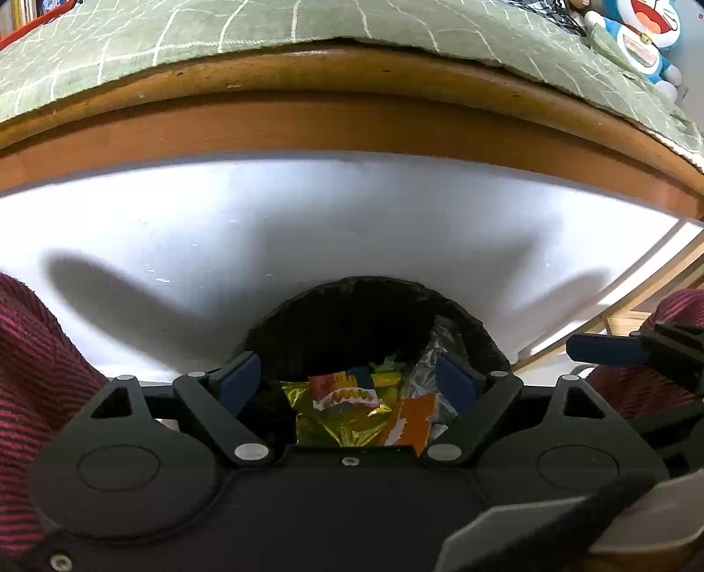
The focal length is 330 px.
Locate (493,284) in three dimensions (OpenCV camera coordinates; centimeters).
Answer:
(17.3, 0.8, 37.1)

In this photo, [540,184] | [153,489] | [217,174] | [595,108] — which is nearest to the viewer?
[153,489]

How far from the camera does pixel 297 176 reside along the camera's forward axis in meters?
0.22

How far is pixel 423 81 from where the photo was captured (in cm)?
12.6

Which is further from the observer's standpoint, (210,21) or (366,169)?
(366,169)

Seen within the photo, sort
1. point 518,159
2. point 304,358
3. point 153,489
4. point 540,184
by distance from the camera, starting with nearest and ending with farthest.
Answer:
point 153,489 → point 518,159 → point 540,184 → point 304,358

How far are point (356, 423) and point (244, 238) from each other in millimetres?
231

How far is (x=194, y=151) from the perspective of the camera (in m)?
0.16

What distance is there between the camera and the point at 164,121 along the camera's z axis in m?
0.14

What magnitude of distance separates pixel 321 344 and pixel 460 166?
0.24 meters

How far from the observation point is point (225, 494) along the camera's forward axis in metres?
0.05

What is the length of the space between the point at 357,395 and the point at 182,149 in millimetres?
293

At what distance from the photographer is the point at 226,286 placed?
1.039 ft

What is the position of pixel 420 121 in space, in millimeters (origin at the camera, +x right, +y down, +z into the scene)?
(37, -82, 157)

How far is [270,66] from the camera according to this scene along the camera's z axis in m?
0.11

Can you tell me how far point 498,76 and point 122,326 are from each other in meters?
0.48

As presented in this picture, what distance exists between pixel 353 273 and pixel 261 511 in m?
0.28

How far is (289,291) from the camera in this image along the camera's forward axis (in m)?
0.34

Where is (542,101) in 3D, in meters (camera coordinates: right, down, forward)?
(0.100, -0.091, 0.131)

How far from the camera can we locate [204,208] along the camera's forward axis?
0.746ft

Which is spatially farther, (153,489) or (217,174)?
(217,174)

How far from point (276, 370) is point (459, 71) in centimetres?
33.8

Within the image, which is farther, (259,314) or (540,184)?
(259,314)
